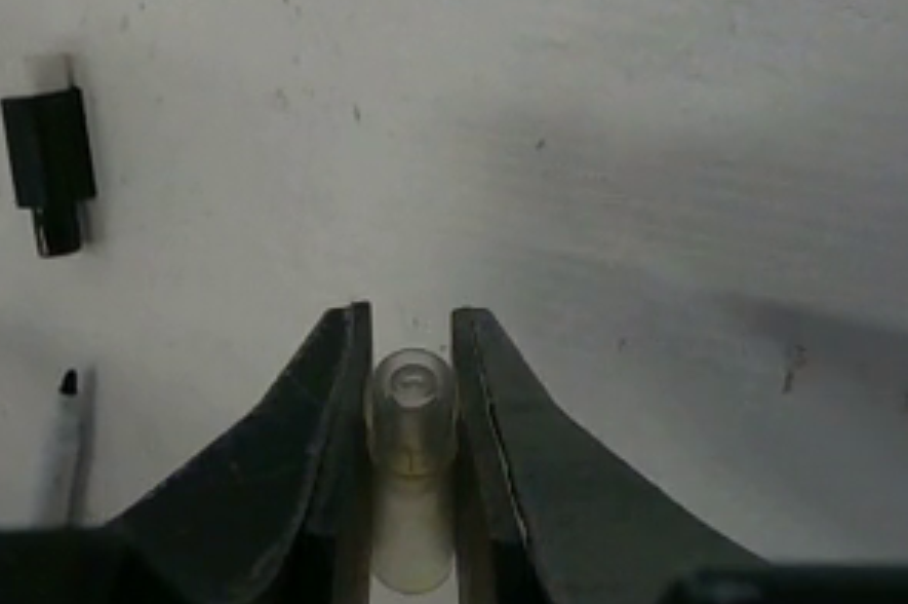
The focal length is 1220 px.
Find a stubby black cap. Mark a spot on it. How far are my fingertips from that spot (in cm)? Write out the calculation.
Where the fingertips would meet: at (413, 276), depth ≈ 14.9 cm
Stubby black cap: at (47, 167), depth ≈ 23.9 cm
Ahead = object depth - fingertip depth = 23.9 - 14.9 = 9.0 cm
Right of the fingertips ≈ -7.3 cm
Down from the fingertips ≈ -1.0 cm
Straight-line distance = sqrt(ahead^2 + right^2 + down^2) = sqrt(9.0^2 + (-7.3)^2 + (-1.0)^2) = 11.6 cm
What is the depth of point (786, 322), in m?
0.161
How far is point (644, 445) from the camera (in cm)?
17.8
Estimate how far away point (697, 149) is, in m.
0.165
